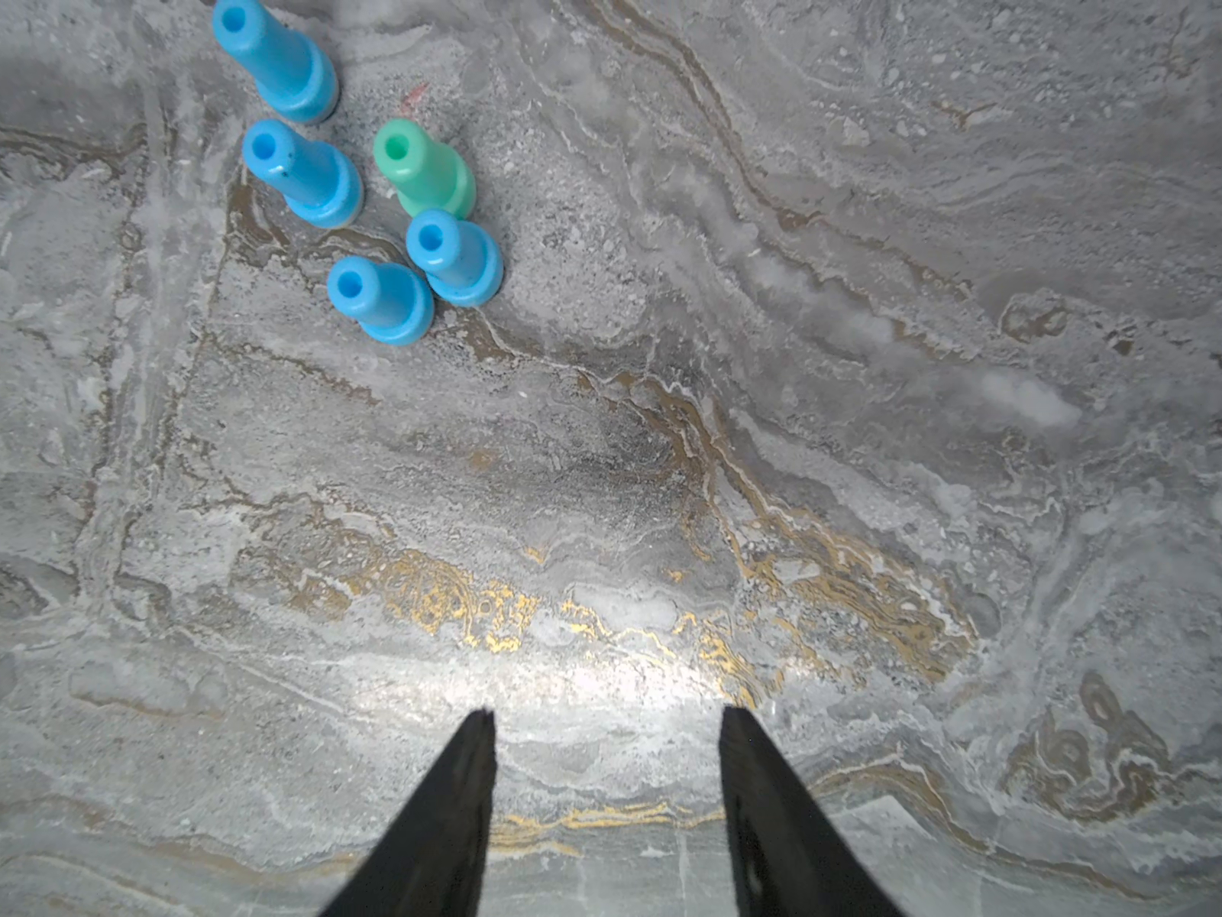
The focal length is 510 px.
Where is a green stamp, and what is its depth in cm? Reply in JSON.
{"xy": [425, 169], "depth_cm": 15.9}
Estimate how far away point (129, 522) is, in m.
0.206
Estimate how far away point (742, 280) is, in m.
0.183
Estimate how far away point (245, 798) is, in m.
0.207
